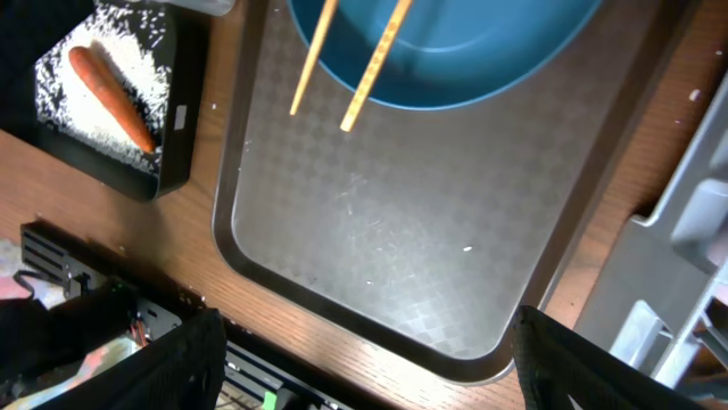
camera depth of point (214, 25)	13 inches.
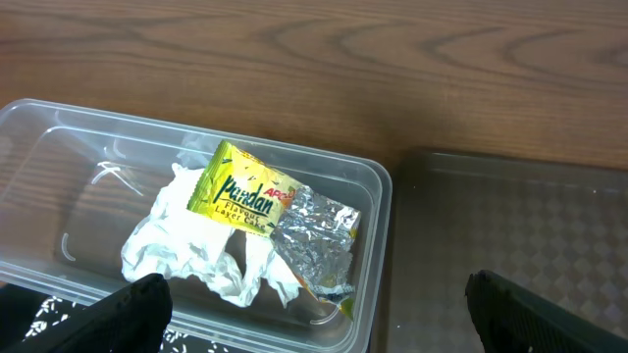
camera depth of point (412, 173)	13 inches.
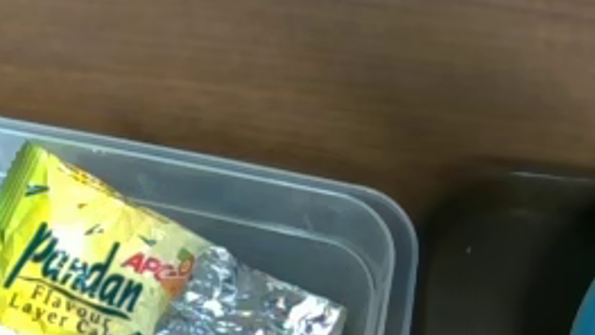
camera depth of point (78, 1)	15 inches.
